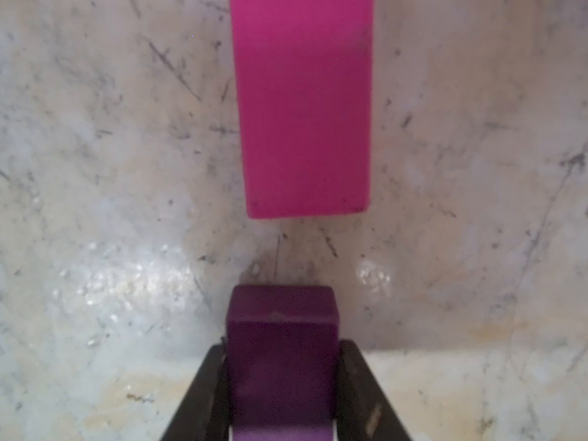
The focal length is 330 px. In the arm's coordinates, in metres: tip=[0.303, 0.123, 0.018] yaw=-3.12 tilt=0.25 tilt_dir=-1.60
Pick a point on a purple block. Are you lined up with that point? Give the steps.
Purple block: at (281, 316)
Spot straight below the gripper: (279, 372)
Offset right in the image ≈ 0.000 m
Offset up in the image ≈ 0.020 m
Image right, in the arm's axes = (cos(yaw), sin(yaw)) = (cos(-3.12), sin(-3.12)) = (-1.000, -0.022)
Image up, in the arm's axes = (-sin(yaw), cos(yaw)) = (0.022, -1.000)
Move = offset right · image right + offset up · image up = 0.000 · (-1.000, -0.022) + 0.020 · (0.022, -1.000) = (0.000, -0.020) m
Target = tip + move = (0.303, 0.123) + (0.000, -0.020) = (0.303, 0.103) m
Distance to move = √(0.000² + (-0.020)²) = 0.02000 m
Lined up (within 0.02 m)? 0.02000 ≥ 0.02, so no
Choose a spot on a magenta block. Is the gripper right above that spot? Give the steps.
Magenta block: at (302, 53)
Spot straight below the gripper: (279, 372)
Offset right in the image ≈ 0.004 m
Offset up in the image ≈ 0.080 m
Image right, in the arm's axes = (cos(yaw), sin(yaw)) = (cos(-3.12), sin(-3.12)) = (-1.000, -0.022)
Image up, in the arm's axes = (-sin(yaw), cos(yaw)) = (0.022, -1.000)
Move = offset right · image right + offset up · image up = 0.004 · (-1.000, -0.022) + 0.080 · (0.022, -1.000) = (-0.002, -0.080) m
Target = tip + move = (0.303, 0.123) + (-0.002, -0.080) = (0.301, 0.043) m
Distance to move = √((-0.002)² + (-0.080)²) = 0.080 m
Lined up (within 0.02 m)? 0.080 ≥ 0.02, so no
